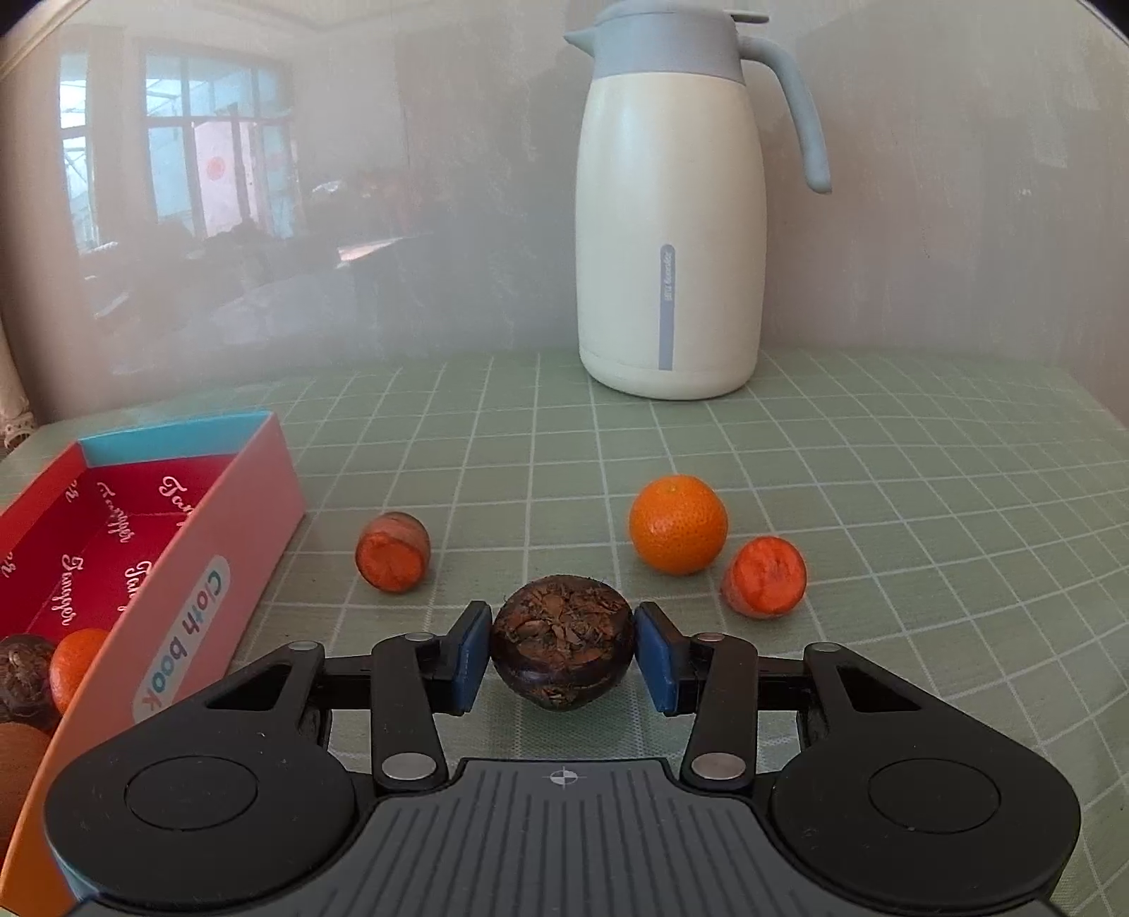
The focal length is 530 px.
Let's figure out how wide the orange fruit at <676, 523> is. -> Roughly 4 centimetres.
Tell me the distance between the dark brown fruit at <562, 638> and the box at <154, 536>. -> About 26 centimetres, straight-line.
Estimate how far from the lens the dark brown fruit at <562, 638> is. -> That's 13 centimetres.
